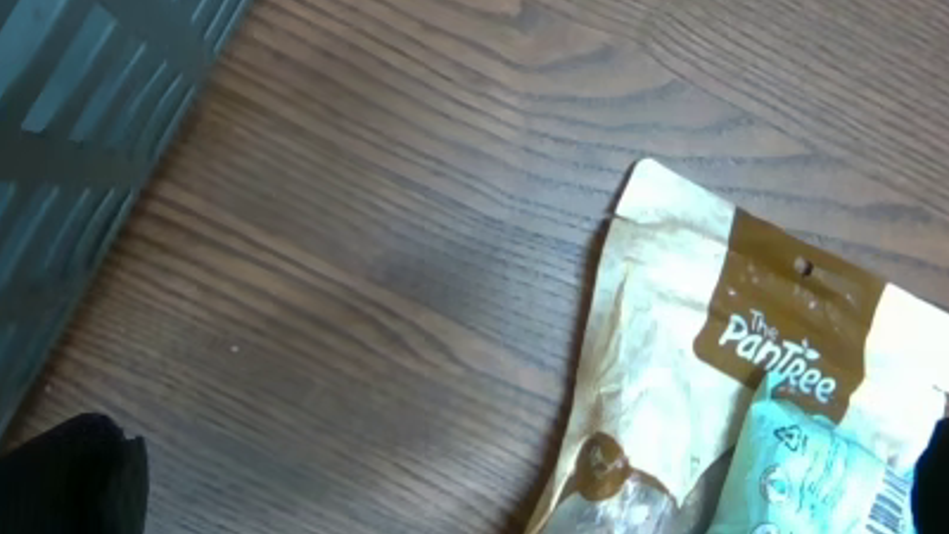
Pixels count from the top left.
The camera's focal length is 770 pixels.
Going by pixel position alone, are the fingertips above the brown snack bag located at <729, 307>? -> No.
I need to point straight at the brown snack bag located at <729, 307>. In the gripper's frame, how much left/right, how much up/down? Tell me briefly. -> Go 0.082 metres right and 0.090 metres down.
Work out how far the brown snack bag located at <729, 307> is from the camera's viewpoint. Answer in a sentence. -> The camera is 0.281 metres from the brown snack bag located at <729, 307>.
